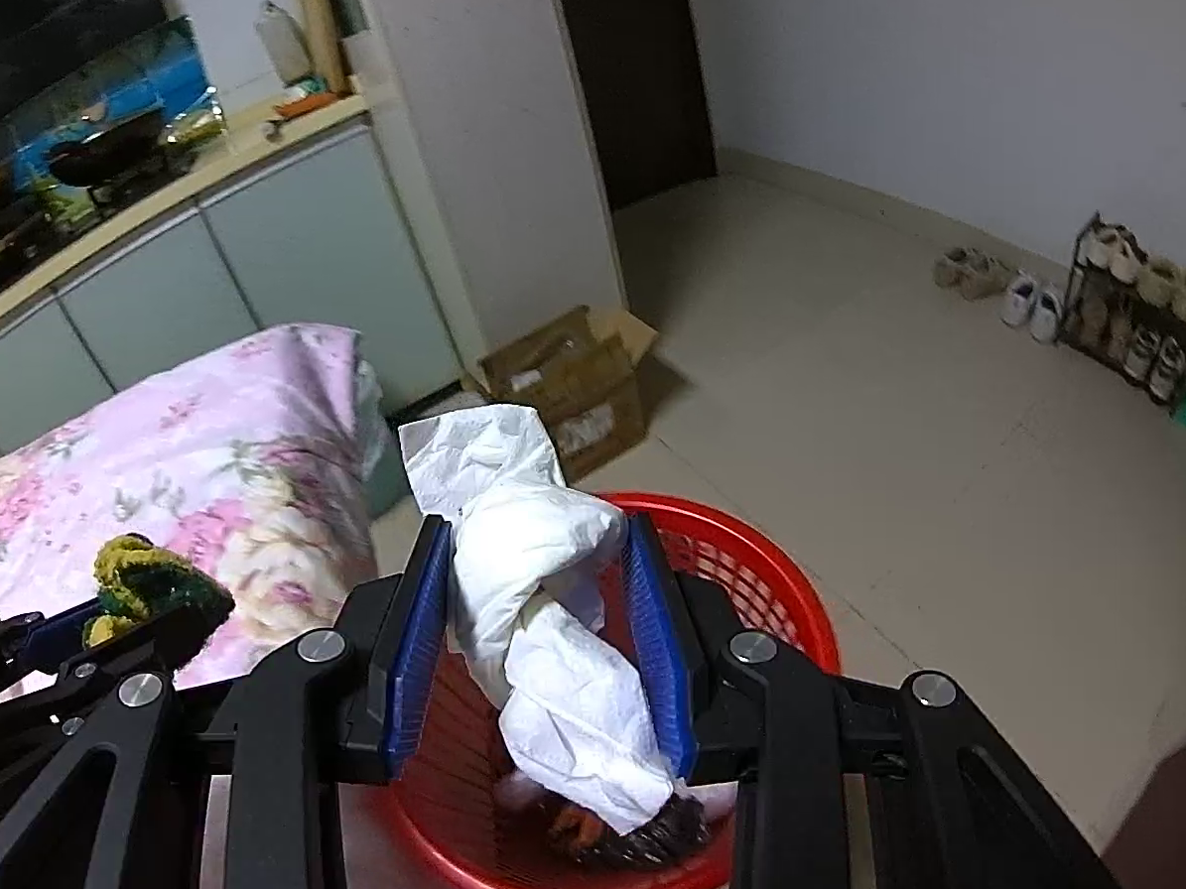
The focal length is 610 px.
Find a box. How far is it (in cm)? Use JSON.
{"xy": [574, 366], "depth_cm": 110.5}
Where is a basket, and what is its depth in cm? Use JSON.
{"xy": [447, 810], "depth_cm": 22.9}
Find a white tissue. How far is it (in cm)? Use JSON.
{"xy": [535, 541], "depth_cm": 10.4}
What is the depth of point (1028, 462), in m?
0.906
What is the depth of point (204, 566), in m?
0.303
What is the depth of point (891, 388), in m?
1.169
